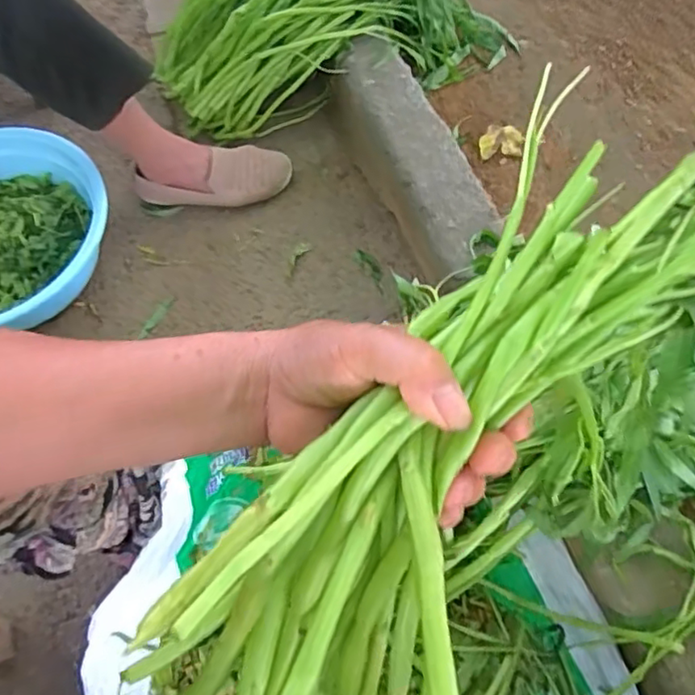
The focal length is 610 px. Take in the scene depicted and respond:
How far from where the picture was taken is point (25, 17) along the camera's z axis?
0.56 m

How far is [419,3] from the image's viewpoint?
0.85 m

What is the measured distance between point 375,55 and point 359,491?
76.1 cm

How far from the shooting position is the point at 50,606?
2.315 ft

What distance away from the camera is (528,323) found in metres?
0.25

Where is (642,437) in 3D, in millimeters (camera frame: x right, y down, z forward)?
(214, 62, 460)

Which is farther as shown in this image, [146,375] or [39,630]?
[39,630]

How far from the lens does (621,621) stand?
0.58 m

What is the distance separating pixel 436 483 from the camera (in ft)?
0.83

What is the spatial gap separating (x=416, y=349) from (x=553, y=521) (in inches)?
16.37

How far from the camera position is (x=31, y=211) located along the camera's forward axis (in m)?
0.82

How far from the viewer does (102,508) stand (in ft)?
1.49

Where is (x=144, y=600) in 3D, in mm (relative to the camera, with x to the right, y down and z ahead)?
(-213, 259, 681)

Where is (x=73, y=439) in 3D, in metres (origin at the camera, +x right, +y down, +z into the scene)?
(-0.124, 0.040, 0.284)

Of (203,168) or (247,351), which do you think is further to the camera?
(203,168)

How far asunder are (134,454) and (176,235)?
25.74 inches

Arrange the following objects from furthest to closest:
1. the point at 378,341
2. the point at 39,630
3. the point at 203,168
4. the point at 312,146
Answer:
1. the point at 312,146
2. the point at 203,168
3. the point at 39,630
4. the point at 378,341

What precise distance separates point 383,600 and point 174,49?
0.95m

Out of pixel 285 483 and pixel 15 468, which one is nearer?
pixel 285 483

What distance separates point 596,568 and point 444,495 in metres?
0.42

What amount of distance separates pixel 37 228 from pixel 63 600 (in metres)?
0.46

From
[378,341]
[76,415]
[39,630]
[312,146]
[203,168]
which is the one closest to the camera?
[378,341]

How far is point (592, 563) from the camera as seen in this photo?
60.4 cm
